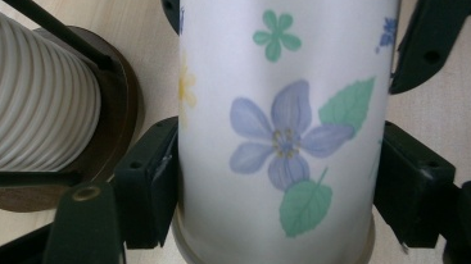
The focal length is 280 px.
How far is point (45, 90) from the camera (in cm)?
11.6
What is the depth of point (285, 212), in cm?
5.5
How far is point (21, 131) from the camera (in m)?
0.110
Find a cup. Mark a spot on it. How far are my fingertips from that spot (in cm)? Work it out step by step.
Where the fingertips would meet: pixel (267, 135), depth ≈ 11.4 cm
Cup: pixel (288, 24), depth ≈ 4.7 cm
Forward = object depth - fingertip depth = 4.7 - 11.4 = -6.7 cm
Right of the fingertips ≈ -0.2 cm
Down from the fingertips ≈ -2.3 cm
Straight-line distance = √(forward² + right² + down²) = √((-6.7)² + (-0.2)² + (-2.3)²) = 7.1 cm
